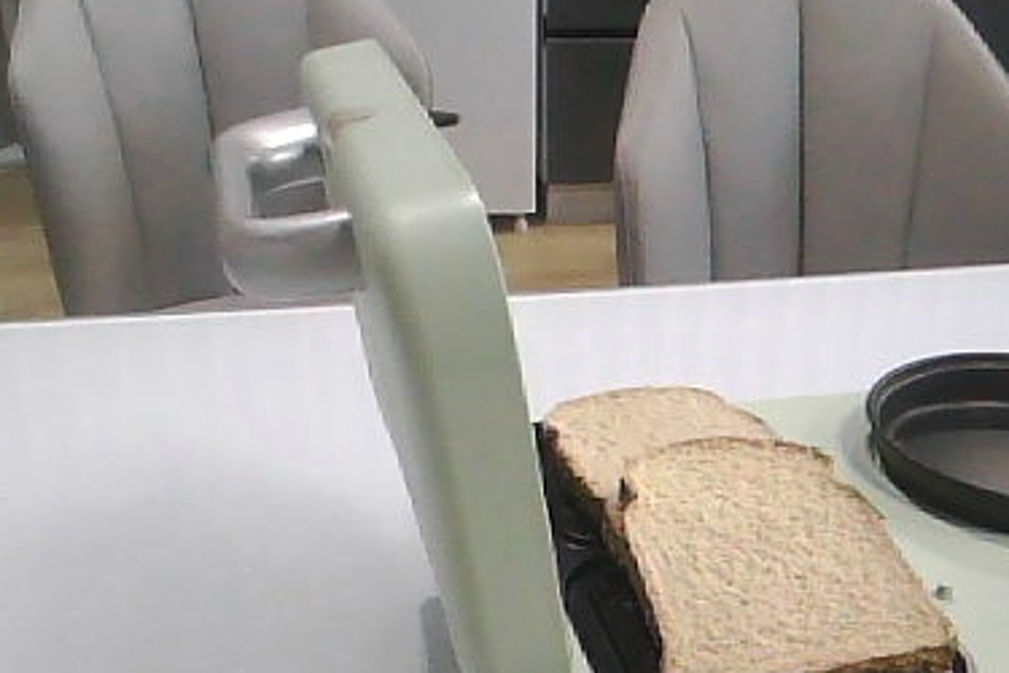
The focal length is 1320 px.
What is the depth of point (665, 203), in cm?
137.3
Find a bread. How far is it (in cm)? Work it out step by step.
Pixel: (776, 582)
Opposite edges: (637, 584), (895, 546)
Apparent size = √((895 - 637)² + (584 - 546)²) = 261 px
Physical size ≈ 10.4 cm
Depth = focal length · physical size / apparent size = 1320 · 10.4 / 261 = 52.6 cm
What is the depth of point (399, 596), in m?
0.612
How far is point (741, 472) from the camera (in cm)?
54.2
